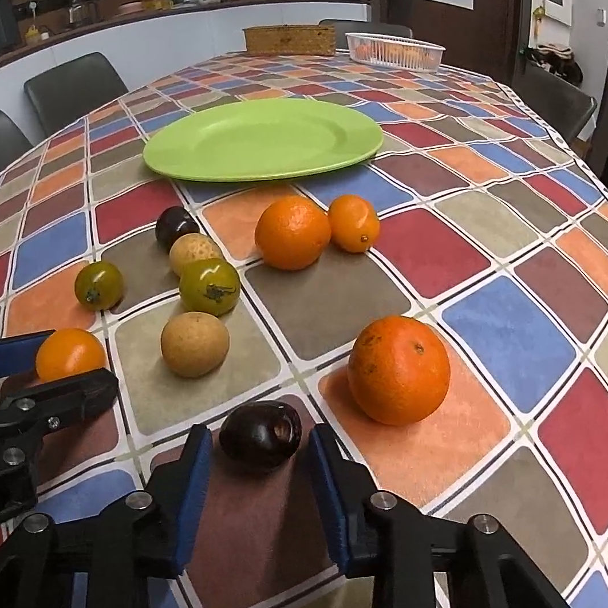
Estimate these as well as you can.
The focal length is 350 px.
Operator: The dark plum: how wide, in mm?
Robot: 28
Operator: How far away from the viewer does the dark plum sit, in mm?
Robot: 110
